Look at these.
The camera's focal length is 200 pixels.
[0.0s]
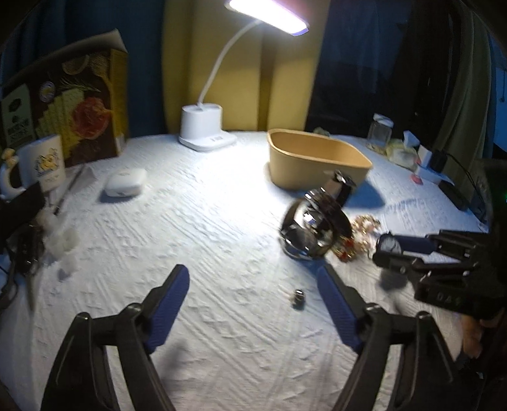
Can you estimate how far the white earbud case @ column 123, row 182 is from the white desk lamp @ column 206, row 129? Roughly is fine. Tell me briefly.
roughly 22 cm

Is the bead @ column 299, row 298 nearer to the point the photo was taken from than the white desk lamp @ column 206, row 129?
Yes.

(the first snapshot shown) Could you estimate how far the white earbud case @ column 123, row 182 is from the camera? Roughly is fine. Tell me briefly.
Close to 22 cm.

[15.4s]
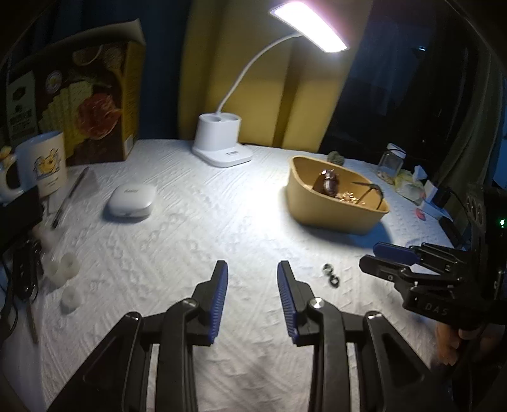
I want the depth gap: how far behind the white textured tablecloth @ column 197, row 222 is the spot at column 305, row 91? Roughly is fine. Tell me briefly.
About 14 cm further away.

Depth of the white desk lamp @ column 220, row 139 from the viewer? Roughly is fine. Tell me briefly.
Its depth is about 34 cm.

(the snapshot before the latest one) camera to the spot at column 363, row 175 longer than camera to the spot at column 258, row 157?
No.

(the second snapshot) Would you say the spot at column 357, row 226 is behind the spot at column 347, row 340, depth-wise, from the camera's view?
Yes.

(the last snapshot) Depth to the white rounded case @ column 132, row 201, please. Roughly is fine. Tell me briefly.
Looks like 19 cm.

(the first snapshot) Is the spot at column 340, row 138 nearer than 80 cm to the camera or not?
Yes.

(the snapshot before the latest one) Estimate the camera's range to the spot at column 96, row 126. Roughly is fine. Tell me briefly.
The camera is 26 cm from the spot at column 96, row 126.

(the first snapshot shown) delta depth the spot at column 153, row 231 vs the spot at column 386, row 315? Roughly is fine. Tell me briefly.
Something like 13 cm.

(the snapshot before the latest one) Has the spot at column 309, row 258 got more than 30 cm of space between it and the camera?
No.

